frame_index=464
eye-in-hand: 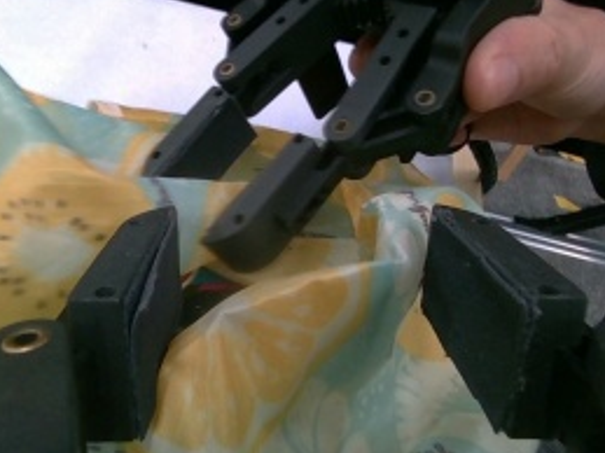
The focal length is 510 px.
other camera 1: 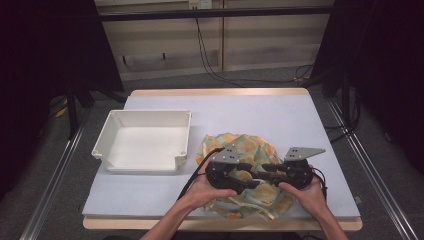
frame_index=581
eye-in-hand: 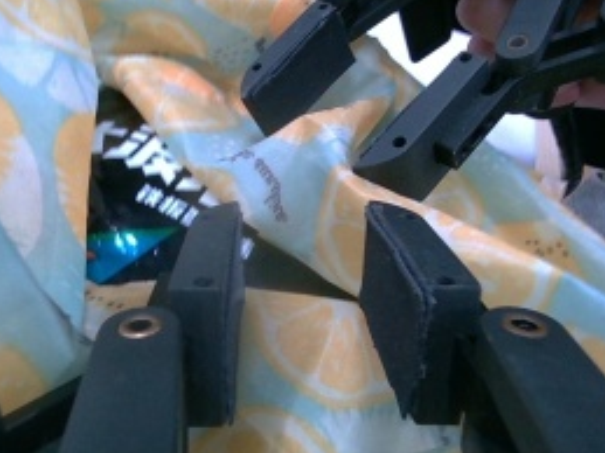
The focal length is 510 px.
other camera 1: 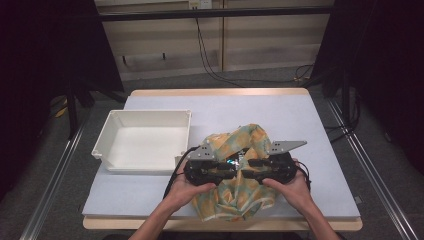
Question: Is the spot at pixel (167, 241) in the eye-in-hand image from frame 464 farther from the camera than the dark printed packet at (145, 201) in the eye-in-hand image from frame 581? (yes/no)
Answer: No.

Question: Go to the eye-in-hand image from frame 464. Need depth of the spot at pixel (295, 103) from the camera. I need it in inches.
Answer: 13.3

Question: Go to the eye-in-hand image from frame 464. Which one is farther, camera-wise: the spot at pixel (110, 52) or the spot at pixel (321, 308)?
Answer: spot at pixel (110, 52)

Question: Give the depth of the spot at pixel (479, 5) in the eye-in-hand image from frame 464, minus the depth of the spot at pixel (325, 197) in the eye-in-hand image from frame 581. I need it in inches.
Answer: 1.7

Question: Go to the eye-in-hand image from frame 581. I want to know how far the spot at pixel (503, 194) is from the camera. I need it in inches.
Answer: 6.2

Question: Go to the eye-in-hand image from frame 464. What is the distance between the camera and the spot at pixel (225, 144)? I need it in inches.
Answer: 6.6

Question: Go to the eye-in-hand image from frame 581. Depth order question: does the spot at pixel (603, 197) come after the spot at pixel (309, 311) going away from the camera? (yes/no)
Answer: Yes.

